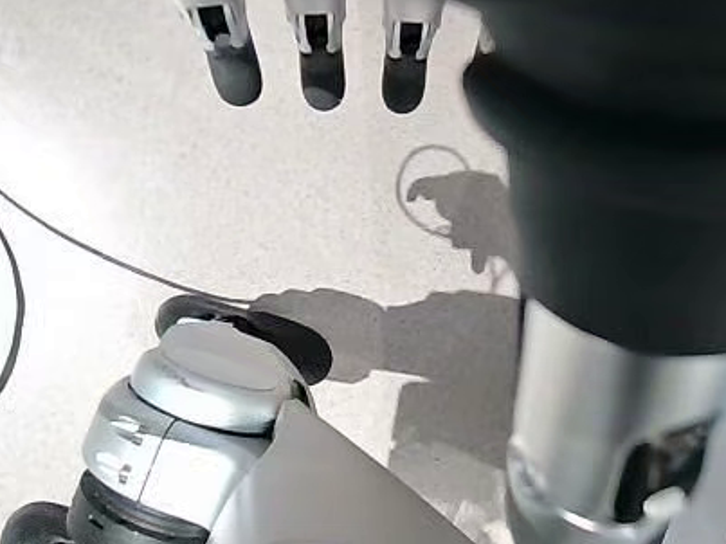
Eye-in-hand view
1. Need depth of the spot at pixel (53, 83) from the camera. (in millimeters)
Approximately 572 mm.
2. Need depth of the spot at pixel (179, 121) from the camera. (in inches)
The depth is 24.0 in.
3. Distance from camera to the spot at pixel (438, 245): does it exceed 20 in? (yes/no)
Yes.
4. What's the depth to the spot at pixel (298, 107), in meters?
Roughly 0.659 m.
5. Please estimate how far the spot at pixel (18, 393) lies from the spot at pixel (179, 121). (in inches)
Just about 12.9 in.
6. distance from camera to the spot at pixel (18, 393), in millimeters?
It's roughly 561 mm from the lens.
